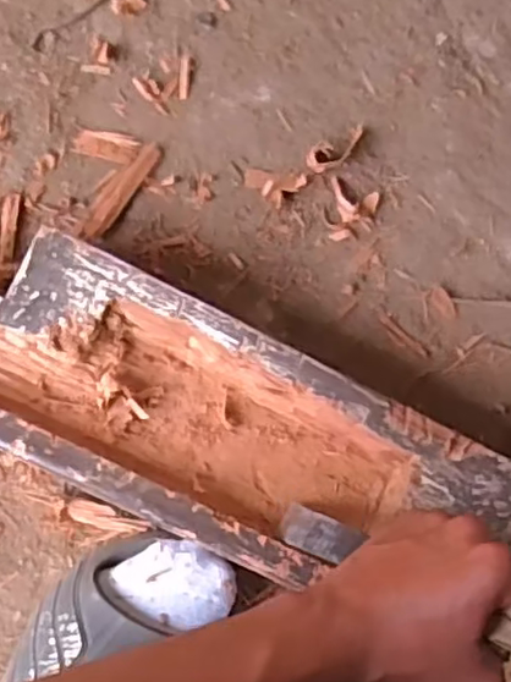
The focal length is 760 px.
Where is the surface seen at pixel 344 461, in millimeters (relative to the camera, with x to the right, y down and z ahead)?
(59, 81, 502)

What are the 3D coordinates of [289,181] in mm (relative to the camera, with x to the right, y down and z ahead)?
(24, -109, 542)

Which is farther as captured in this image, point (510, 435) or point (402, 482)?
point (510, 435)

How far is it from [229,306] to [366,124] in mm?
164

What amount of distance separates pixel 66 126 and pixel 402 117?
0.768ft

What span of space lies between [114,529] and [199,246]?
0.668 ft

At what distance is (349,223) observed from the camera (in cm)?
54.3

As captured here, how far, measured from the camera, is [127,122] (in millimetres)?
542

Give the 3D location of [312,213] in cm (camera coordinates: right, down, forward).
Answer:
(4.0, -8.8, 54.7)

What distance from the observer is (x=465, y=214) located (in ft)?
1.815

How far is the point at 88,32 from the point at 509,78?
298mm

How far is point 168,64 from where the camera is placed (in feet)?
1.789

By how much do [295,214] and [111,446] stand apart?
0.673 feet

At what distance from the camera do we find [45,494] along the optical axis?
1.697 ft

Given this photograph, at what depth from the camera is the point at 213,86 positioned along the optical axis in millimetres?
549

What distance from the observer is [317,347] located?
0.548 meters

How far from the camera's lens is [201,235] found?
1.771 feet

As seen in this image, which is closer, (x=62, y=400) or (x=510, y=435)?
(x=62, y=400)

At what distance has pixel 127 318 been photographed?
0.480 metres

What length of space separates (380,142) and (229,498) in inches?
10.83

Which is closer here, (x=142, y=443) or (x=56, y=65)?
(x=142, y=443)
